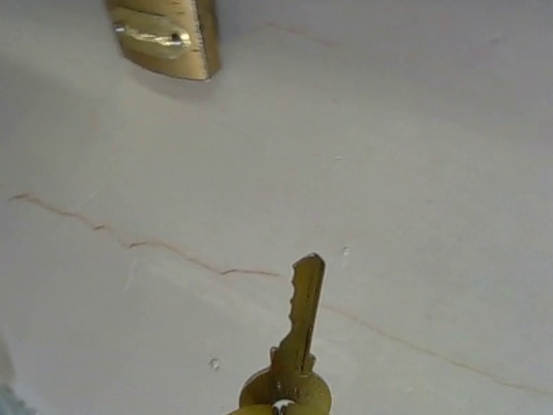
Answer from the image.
Is the distance from the camera to pixel (4,301) greater than the distance to pixel (488,58)? -> Yes.
Pixel (496,246) or pixel (60,305), farther from camera? -> Pixel (60,305).
closer to camera: pixel (83,216) or pixel (454,159)? -> Pixel (454,159).
depth of pixel (381,209) -> 0.134 metres.
Report the point-to-point distance between pixel (83,216) and pixel (488,58). -> 0.122 metres.
